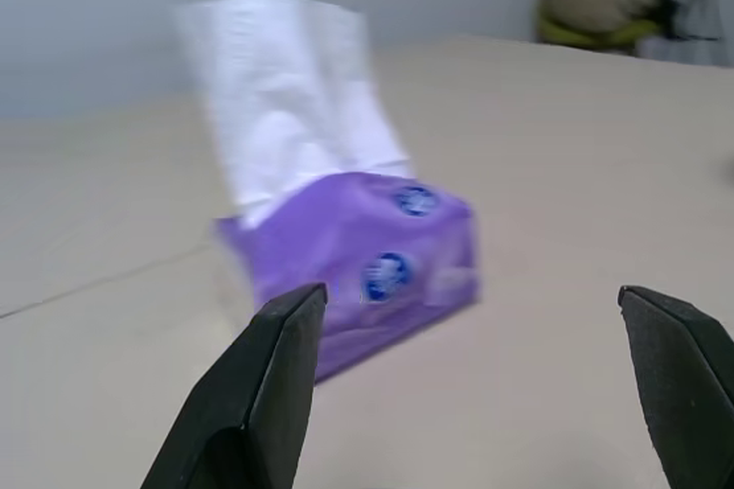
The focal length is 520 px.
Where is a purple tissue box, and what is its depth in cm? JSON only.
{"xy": [389, 245], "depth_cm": 25.2}
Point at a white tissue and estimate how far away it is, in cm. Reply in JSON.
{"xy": [281, 60], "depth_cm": 24.8}
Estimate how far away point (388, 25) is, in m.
1.47
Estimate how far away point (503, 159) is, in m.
0.48
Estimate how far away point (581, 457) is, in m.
0.20
